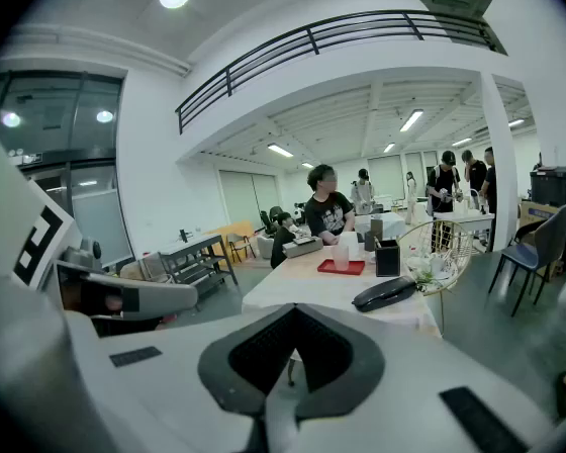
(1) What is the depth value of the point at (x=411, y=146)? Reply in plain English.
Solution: The camera's distance to the point at (x=411, y=146) comes out to 3.91 meters.
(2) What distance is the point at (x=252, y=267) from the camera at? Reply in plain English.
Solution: The point at (x=252, y=267) appears at a camera distance of 3.00 meters.
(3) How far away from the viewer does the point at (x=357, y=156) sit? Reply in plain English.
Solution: Relative to the camera, the point at (x=357, y=156) sits at a depth of 4.59 meters.
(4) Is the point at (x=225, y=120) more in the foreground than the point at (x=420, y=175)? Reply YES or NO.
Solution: YES
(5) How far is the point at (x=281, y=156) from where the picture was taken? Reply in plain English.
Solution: Measured from the camera, the point at (x=281, y=156) is 4.48 meters away.
